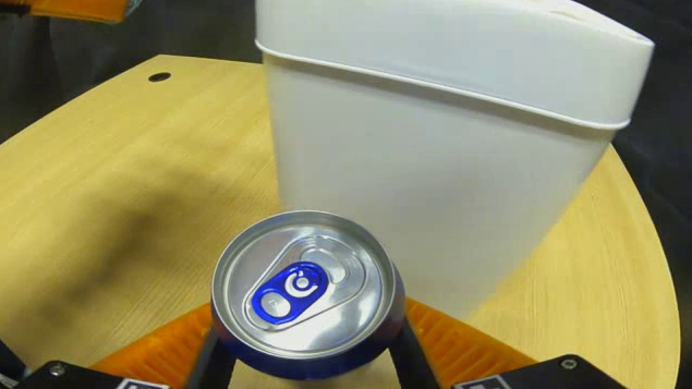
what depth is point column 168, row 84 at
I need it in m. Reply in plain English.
Relative to the camera, point column 168, row 84 sits at a depth of 0.585 m.
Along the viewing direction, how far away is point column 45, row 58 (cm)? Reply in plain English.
Point column 45, row 58 appears at a camera distance of 47.0 cm.
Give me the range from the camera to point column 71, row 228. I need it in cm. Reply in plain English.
The depth of point column 71, row 228 is 31.8 cm.
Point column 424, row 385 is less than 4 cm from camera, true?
No
